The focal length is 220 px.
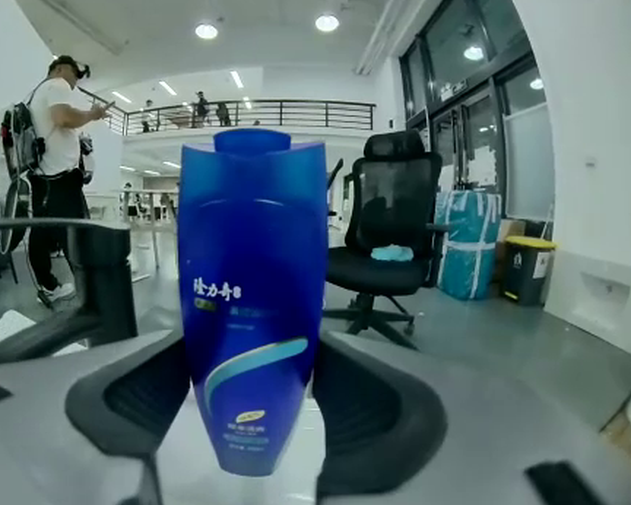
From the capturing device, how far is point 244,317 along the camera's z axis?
0.221 ft

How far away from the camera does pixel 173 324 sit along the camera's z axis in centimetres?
100.9

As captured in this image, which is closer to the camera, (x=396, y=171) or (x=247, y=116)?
(x=396, y=171)

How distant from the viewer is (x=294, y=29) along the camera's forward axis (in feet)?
12.635

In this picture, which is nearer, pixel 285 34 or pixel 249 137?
pixel 249 137

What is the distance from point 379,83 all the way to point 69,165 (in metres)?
6.405

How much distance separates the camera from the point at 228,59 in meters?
4.246

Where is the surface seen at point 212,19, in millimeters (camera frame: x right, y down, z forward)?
(-2069, -5531, 3134)

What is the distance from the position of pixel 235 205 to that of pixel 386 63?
6387mm

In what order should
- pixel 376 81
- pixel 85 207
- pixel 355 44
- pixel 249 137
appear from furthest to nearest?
1. pixel 376 81
2. pixel 355 44
3. pixel 85 207
4. pixel 249 137

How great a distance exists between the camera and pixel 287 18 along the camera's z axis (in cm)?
351.0

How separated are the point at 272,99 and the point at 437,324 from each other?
19.506 ft

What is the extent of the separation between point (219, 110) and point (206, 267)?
6.624 meters

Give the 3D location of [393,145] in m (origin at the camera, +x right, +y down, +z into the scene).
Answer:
(0.468, -0.589, 1.184)

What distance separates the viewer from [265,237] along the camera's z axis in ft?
0.210

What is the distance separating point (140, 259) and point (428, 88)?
18.100ft

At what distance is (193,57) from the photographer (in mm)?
3964

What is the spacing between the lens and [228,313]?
0.067 meters

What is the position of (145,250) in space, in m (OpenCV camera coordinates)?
(-2.143, 0.028, 2.281)

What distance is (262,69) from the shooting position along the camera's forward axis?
4749 millimetres

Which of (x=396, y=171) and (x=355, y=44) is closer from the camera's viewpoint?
(x=396, y=171)

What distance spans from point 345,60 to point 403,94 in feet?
6.193

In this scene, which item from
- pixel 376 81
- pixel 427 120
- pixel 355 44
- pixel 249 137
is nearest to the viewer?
pixel 249 137
